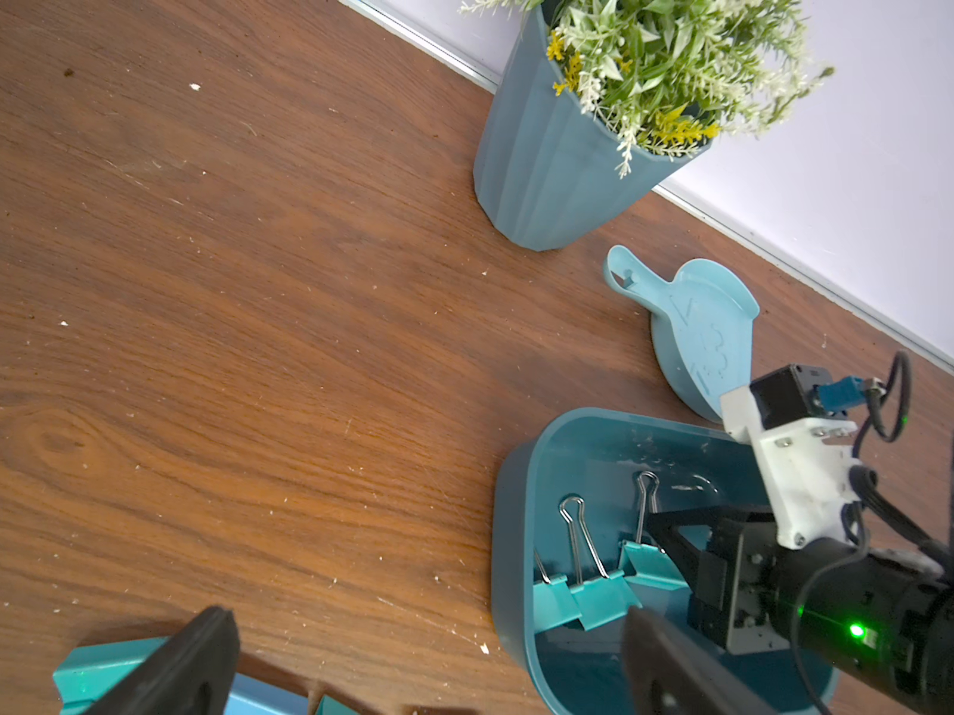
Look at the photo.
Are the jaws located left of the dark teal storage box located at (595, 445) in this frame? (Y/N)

Y.

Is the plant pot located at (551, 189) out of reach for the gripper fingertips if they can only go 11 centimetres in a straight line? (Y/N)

Y.

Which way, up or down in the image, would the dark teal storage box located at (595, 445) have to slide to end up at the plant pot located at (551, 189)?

Up.

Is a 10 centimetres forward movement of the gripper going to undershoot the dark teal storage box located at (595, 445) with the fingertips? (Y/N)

Y.

